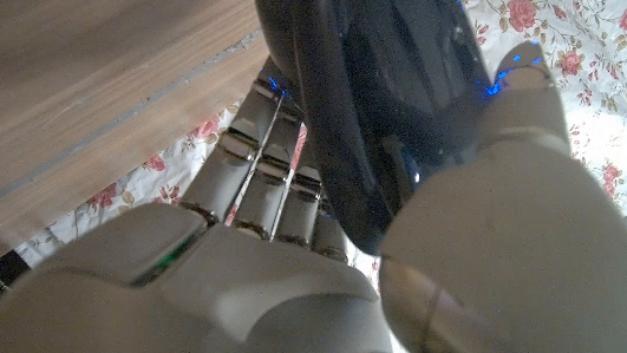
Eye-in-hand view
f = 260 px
Query: Need depth of the spot at [13, 247] from the camera. Round it.
Result: 43 centimeters
Query: Please determine how far apart the spot at [13, 247] and the spot at [245, 24] are. Round it.
Result: 50 centimeters
Query: Could you tell me how far apart the spot at [197, 80] and the spot at [181, 36] really are? Round it.
Result: 10 centimeters
Query: What's the z-distance of the spot at [206, 72] from the camera? Round it.
Result: 27 centimeters
